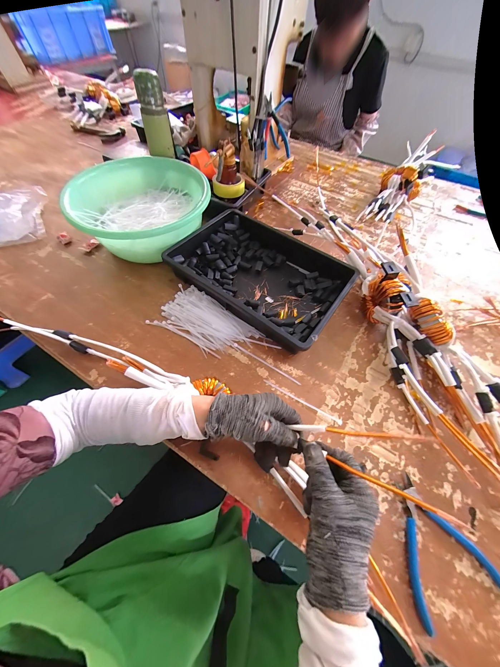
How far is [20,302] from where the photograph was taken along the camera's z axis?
455mm

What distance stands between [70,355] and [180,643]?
1.480ft

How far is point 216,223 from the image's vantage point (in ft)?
1.794

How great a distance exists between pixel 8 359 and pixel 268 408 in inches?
51.90

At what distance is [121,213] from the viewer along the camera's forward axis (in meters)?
0.530

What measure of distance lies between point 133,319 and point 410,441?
558 millimetres

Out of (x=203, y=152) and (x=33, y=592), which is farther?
(x=203, y=152)

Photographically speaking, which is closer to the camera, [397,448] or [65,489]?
[397,448]

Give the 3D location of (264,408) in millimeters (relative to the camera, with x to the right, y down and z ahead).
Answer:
(18, 92, 267)

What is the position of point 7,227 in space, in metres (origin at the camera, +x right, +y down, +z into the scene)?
(-0.589, -0.258, 0.526)

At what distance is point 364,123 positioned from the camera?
40.85 inches

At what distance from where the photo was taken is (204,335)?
43.3cm

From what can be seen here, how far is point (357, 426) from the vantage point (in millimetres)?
365

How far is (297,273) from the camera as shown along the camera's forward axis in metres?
0.538

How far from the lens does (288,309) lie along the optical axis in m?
0.480

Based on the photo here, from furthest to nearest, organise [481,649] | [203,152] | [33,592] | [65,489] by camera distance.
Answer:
[65,489], [203,152], [481,649], [33,592]

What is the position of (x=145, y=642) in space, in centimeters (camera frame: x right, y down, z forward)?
(-12.9, 38.3, 26.9)

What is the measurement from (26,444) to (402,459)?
1.639 ft

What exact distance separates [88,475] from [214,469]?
95.5cm

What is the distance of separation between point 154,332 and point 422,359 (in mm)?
541

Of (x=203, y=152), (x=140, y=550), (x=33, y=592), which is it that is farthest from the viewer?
(x=203, y=152)

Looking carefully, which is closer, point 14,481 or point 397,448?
point 14,481

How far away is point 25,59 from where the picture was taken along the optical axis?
103.6 cm
